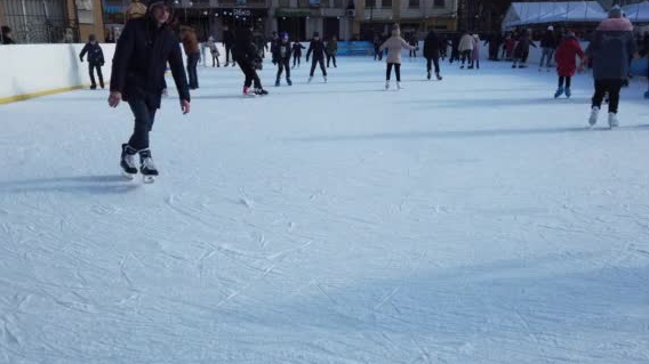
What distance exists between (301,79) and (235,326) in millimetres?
12238

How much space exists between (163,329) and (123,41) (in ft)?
7.15

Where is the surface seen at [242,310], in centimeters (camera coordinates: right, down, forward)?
(-29, 46, 196)

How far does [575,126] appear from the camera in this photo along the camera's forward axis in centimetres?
621

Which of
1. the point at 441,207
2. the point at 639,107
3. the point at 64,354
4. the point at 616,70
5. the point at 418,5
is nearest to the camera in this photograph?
the point at 64,354

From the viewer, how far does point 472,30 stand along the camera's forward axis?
114ft

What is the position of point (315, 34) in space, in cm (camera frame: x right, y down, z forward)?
(-20, -340, 1253)

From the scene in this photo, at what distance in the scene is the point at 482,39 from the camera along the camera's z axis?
1067 inches

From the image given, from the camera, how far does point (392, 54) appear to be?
418 inches

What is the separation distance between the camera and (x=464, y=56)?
19.0m

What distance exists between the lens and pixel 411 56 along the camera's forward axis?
26829 mm

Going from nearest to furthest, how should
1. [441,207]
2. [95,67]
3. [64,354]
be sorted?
[64,354], [441,207], [95,67]

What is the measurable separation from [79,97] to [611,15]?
27.2 feet

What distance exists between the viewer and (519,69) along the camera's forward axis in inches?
672

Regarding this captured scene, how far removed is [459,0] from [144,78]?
122 ft

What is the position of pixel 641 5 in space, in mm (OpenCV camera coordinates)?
(11116, -6209, 18989)

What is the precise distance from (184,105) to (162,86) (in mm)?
273

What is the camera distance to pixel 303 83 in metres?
12.3

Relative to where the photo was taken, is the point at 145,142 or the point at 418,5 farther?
the point at 418,5

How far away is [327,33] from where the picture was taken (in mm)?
38217

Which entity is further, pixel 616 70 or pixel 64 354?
pixel 616 70

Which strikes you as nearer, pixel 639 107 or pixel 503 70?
pixel 639 107

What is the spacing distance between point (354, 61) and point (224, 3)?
55.2ft
